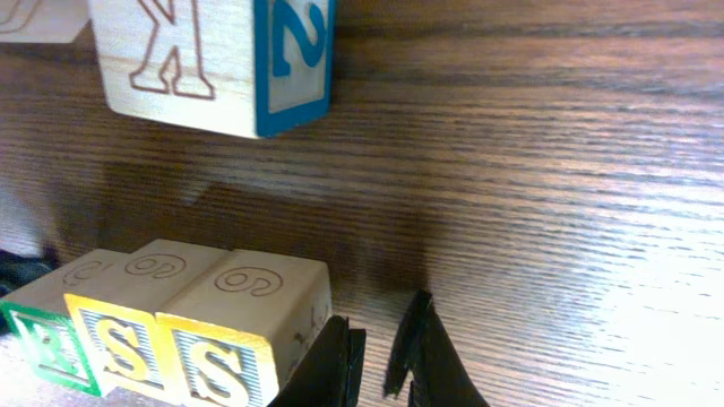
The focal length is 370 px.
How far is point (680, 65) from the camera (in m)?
0.06
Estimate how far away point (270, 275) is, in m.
0.10
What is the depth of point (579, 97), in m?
0.07
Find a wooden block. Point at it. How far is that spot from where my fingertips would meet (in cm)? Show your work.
Where the fingertips would meet: at (358, 337), depth ≈ 9.5 cm
Wooden block: at (217, 63), depth ≈ 5.5 cm
Ahead = object depth - fingertip depth = 5.5 - 9.5 = -4.0 cm
Right of the fingertips ≈ -2.1 cm
Down from the fingertips ≈ -5.6 cm
Distance = sqrt(ahead^2 + right^2 + down^2) = sqrt((-4.0)^2 + (-2.1)^2 + (-5.6)^2) = 7.2 cm
